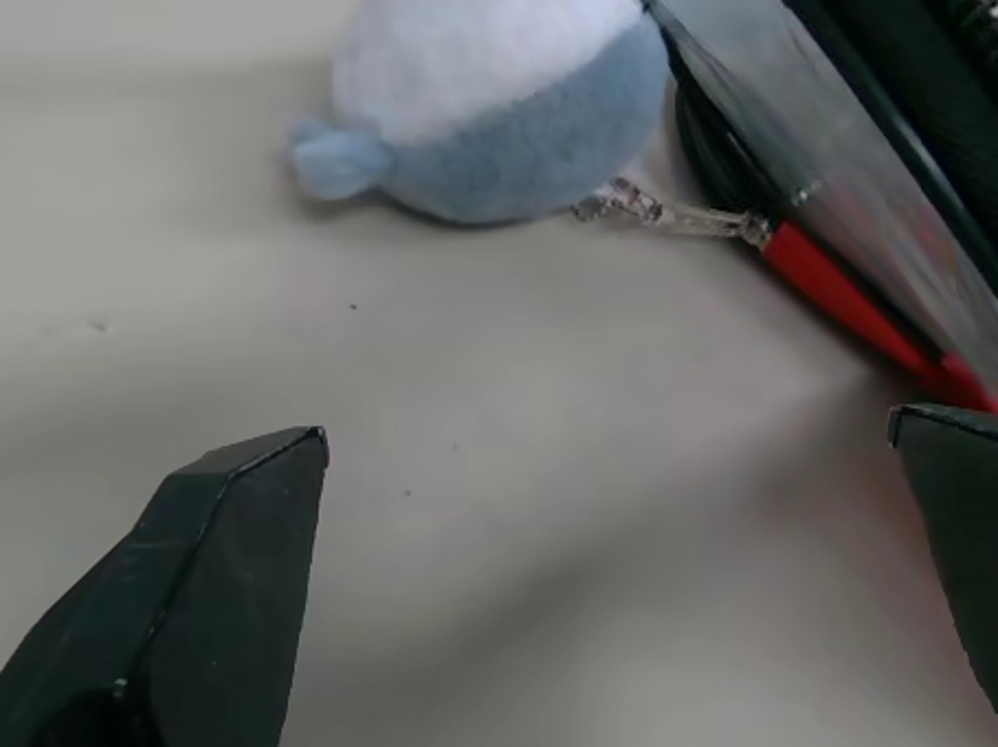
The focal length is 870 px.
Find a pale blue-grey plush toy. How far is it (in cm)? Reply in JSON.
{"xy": [502, 71], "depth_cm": 18.1}
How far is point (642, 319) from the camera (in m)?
0.214
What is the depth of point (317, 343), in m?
0.188
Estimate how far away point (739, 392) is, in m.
0.207
